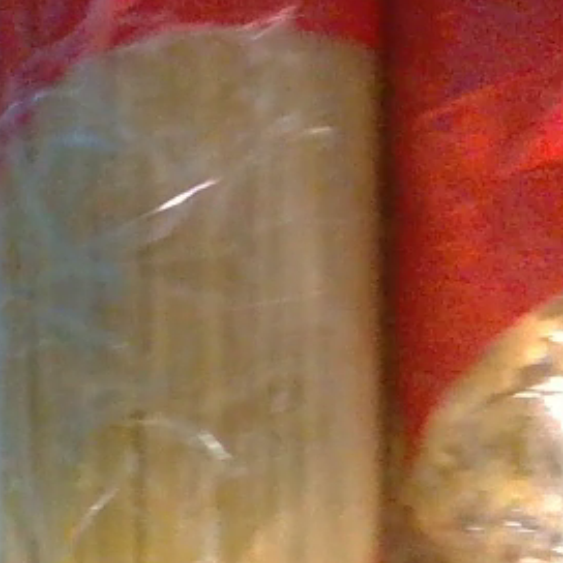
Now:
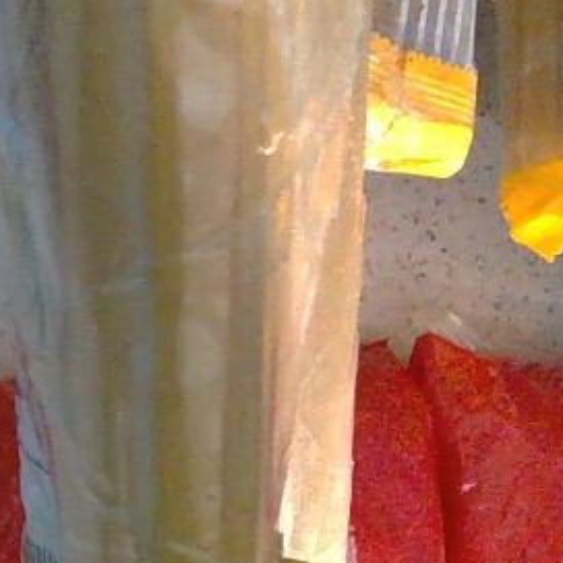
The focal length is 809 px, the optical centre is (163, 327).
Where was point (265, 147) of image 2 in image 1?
moved
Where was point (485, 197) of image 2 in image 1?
out of view
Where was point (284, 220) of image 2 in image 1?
moved
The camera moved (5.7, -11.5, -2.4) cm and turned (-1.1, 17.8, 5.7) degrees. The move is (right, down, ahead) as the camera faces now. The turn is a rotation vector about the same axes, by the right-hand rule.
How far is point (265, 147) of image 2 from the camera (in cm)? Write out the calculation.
Match in image 1: it moved, so can't triangulate
Depth by eye ≈ 5.7 cm
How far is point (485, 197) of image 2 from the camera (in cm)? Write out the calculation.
Match in image 1: out of view, so can't triangulate
Depth by eye ≈ 29.5 cm
